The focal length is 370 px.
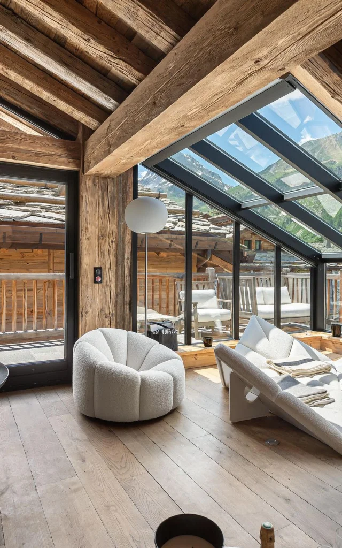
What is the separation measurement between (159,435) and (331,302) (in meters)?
4.01

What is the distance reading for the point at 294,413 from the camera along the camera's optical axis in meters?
2.54

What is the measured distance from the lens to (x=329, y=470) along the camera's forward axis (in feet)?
7.47

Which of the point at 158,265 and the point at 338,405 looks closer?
the point at 338,405

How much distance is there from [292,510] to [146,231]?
8.66 ft

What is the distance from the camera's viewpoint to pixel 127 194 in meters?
4.26

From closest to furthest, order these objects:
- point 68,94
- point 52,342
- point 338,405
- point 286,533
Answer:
point 286,533, point 338,405, point 68,94, point 52,342

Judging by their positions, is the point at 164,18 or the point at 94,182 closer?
the point at 164,18

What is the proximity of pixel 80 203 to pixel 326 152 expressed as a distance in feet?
8.09

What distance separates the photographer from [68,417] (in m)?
3.06

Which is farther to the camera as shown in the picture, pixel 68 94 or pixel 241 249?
pixel 241 249

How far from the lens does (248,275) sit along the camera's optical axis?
534cm

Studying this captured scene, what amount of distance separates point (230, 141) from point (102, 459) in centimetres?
313

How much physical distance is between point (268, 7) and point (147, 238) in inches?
111

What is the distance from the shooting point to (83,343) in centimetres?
321

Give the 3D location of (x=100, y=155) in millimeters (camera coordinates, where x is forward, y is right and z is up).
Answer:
(3447, -646, 1088)

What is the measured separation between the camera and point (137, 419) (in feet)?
9.51

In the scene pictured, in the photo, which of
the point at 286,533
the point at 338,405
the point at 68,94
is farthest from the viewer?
the point at 68,94

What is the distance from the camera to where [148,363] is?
3.45 meters

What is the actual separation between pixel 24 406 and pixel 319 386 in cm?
259

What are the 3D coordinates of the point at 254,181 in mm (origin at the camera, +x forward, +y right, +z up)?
(4320, 963, 1062)

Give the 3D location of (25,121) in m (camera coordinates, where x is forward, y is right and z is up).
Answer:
(4.02, -1.56, 1.64)

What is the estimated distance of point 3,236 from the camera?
3.76m
